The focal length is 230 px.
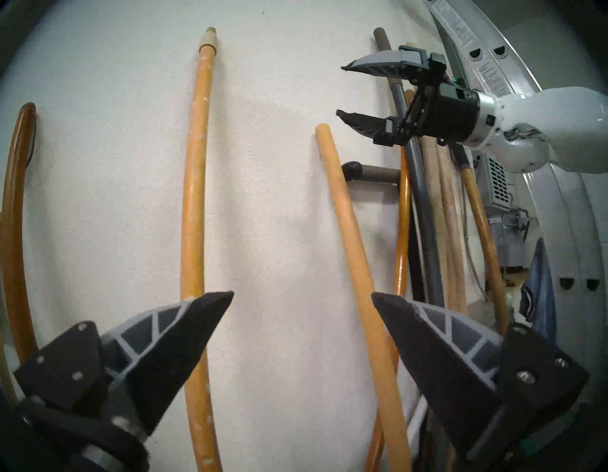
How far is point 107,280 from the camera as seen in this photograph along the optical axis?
26.5 cm

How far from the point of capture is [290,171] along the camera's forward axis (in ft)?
1.39

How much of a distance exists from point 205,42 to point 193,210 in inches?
11.81

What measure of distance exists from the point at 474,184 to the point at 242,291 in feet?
2.37

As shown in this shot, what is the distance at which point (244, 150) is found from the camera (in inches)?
14.98

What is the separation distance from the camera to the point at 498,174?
3.695ft

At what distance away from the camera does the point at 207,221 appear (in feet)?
1.12

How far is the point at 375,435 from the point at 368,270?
0.26m

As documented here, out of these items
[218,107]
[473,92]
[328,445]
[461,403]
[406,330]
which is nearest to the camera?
[461,403]

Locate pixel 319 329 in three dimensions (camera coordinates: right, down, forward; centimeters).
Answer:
(3.1, 17.8, 42.8)

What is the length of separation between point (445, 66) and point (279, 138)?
28.4cm

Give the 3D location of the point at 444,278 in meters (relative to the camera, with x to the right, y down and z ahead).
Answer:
(0.290, 0.090, 0.448)

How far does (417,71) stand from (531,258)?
2409 mm

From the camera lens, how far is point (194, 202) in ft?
0.80

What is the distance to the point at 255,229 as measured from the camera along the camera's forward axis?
1.248 feet

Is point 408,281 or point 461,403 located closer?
point 461,403

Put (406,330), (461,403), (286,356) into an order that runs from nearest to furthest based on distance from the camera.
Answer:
(461,403)
(406,330)
(286,356)

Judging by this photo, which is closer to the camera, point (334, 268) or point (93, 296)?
point (93, 296)

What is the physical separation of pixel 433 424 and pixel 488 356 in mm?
527

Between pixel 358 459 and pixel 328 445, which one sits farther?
pixel 358 459

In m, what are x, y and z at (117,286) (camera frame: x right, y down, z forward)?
(-0.242, 0.067, 0.271)

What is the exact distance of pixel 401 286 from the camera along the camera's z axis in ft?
1.32

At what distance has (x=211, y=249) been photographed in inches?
13.40
